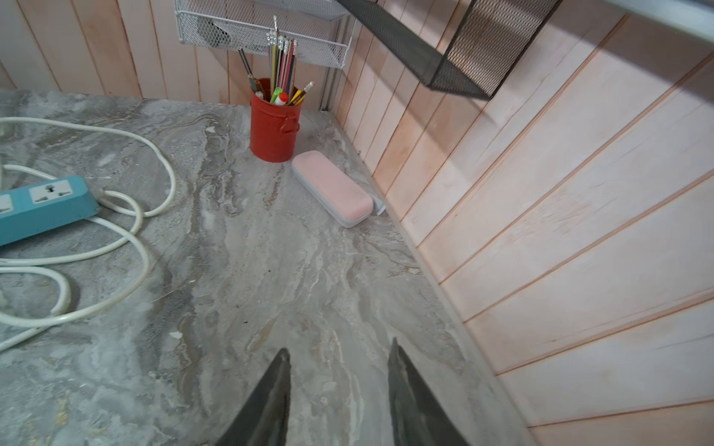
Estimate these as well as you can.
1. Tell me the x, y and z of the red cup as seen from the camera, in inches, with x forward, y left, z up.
(17.9, 5.0, 6.2)
